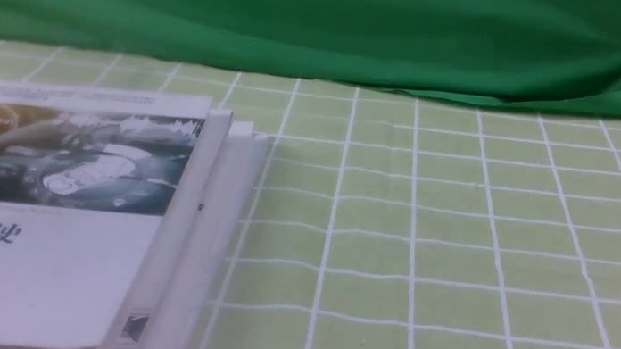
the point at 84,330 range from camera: 336 millimetres.
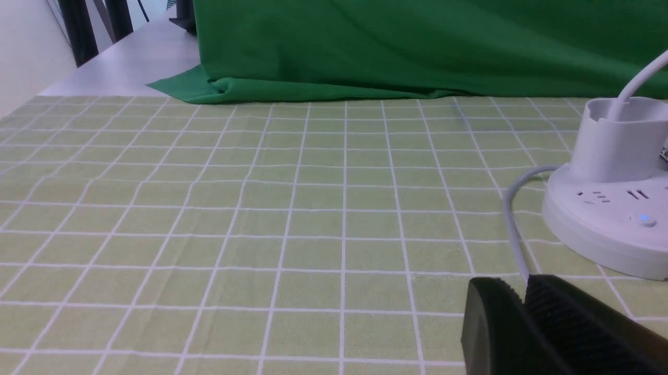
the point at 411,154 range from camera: 522 millimetres.
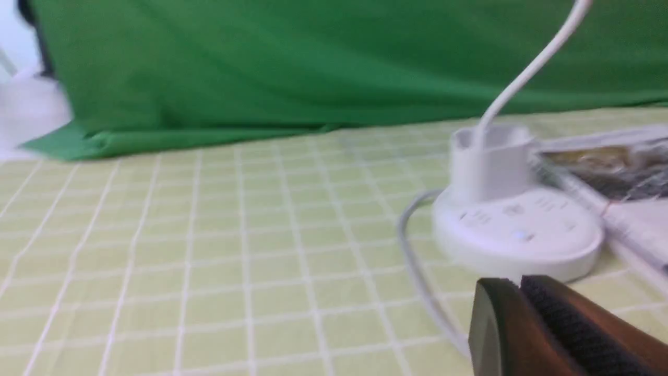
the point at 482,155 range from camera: 400 millimetres.
